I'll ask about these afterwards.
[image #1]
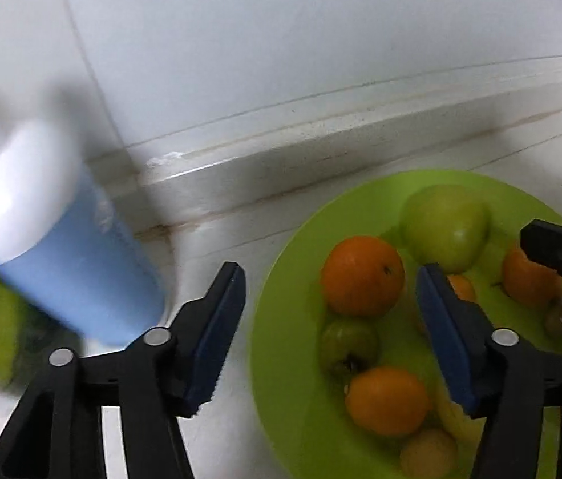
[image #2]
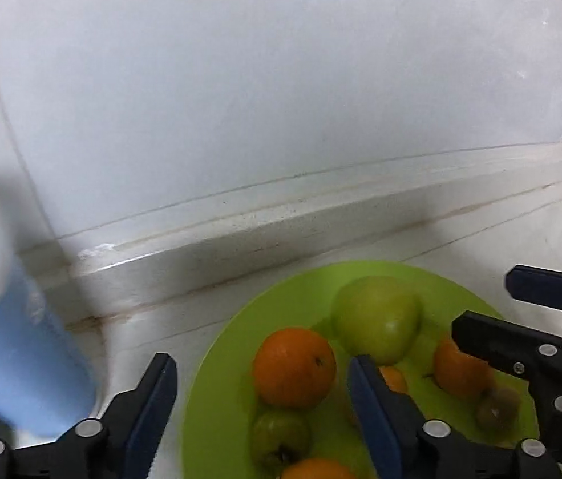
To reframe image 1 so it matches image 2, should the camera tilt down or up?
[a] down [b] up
b
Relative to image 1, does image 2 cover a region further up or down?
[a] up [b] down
a
